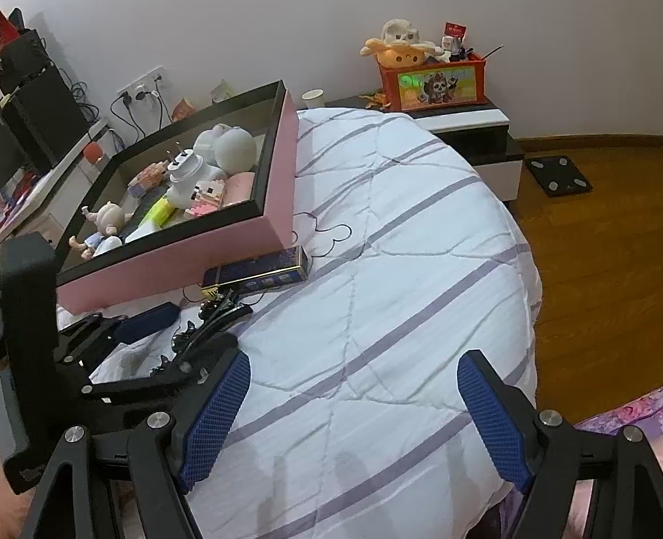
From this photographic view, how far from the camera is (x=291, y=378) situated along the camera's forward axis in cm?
17.6

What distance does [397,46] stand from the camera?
0.74 meters

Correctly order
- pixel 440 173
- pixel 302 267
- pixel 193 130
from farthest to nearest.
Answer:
pixel 193 130 > pixel 440 173 > pixel 302 267

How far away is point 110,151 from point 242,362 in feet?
4.78

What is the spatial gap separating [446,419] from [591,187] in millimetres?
1478

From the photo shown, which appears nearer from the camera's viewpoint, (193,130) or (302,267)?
(302,267)

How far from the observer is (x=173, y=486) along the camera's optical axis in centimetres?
5.3

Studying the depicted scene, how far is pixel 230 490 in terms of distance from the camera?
5.56 inches

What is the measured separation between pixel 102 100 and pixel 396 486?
1569 mm

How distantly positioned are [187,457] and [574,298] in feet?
3.67

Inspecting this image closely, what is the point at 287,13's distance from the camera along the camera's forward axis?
843 millimetres

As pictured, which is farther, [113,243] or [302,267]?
[113,243]

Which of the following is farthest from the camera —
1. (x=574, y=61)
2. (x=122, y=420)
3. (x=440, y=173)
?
(x=574, y=61)

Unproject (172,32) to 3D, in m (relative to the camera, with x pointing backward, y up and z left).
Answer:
(-0.836, 0.856, 0.596)

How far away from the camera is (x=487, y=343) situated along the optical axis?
157 mm

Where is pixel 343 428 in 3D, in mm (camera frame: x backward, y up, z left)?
(-151, -81, -5)

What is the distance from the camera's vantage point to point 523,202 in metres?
1.10

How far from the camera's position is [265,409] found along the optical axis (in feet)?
0.55

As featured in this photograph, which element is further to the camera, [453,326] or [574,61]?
[574,61]

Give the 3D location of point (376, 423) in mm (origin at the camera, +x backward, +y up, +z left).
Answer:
(-148, -77, -22)

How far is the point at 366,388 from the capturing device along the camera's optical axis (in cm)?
16.1

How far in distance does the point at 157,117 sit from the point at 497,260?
1.37m

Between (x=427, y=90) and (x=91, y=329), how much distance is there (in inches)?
40.26
